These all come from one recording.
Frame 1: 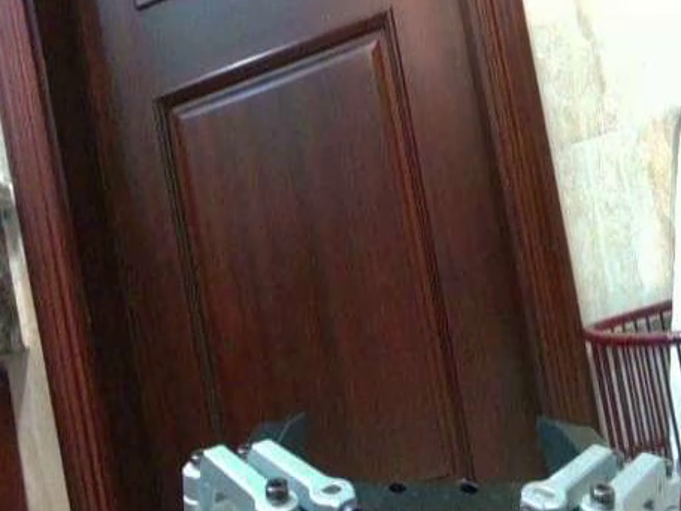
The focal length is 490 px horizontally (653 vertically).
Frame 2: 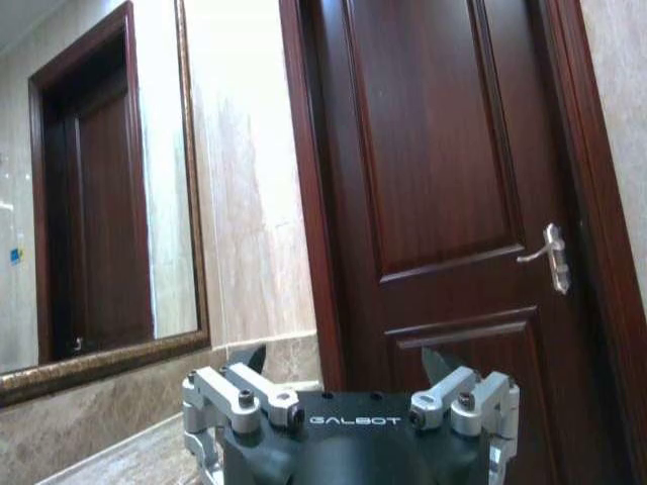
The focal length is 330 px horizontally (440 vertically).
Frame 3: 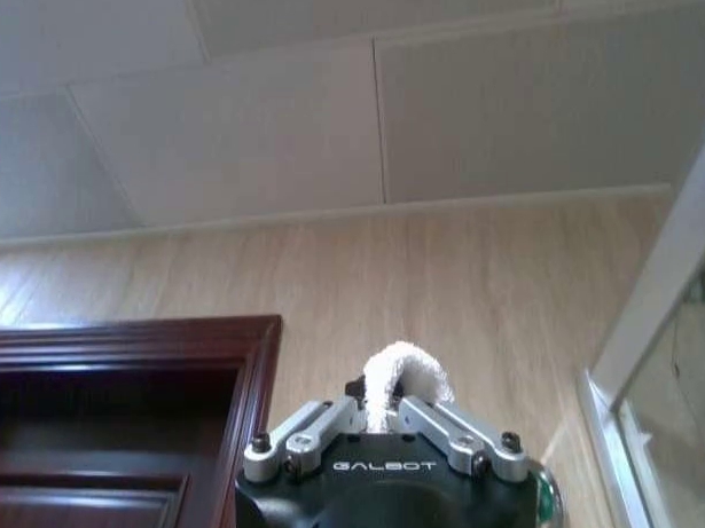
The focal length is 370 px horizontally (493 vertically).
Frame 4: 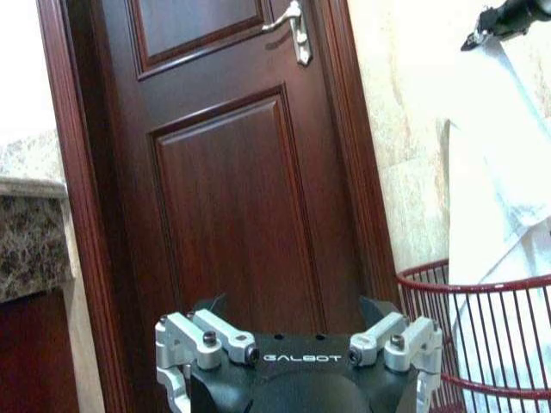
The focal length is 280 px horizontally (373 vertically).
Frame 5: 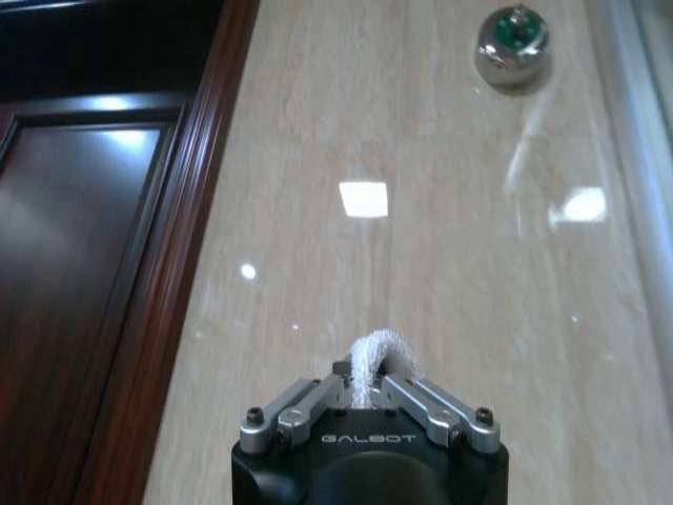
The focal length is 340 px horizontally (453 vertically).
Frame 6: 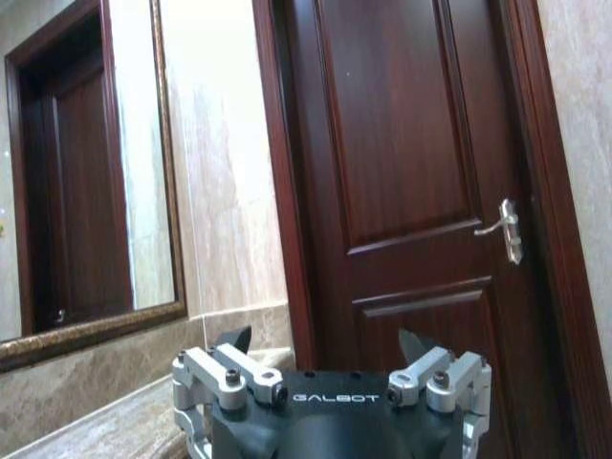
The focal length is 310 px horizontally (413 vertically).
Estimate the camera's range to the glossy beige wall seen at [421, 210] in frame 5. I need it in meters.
roughly 0.425m
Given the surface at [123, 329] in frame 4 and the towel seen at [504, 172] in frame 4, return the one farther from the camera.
the surface at [123, 329] in frame 4
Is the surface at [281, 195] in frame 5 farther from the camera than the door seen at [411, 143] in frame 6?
nope
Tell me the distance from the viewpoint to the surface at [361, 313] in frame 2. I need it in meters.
roughly 1.121m
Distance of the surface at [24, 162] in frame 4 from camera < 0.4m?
nope
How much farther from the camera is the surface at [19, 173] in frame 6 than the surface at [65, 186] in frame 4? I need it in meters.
0.972m
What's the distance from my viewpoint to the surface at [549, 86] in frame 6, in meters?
roughly 0.809m
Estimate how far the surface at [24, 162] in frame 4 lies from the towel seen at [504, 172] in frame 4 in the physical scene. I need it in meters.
roughly 1.157m
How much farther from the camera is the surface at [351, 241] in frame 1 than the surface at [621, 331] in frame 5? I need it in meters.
0.511m
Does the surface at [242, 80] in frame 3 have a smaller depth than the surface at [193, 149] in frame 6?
yep
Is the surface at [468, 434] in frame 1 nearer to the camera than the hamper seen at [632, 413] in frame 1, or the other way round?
the hamper seen at [632, 413] in frame 1
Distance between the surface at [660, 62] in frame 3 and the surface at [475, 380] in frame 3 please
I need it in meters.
roughly 0.506m
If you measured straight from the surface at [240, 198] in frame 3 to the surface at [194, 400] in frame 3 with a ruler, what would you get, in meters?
roughly 0.339m
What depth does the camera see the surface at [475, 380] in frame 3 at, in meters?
roughly 0.615m
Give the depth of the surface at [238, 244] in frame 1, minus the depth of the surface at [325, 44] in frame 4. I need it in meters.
0.138m
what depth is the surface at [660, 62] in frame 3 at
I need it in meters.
roughly 0.619m
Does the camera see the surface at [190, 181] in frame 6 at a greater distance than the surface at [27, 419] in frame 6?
yep
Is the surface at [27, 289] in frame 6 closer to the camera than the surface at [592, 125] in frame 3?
nope
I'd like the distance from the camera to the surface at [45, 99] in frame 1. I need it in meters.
roughly 0.839m
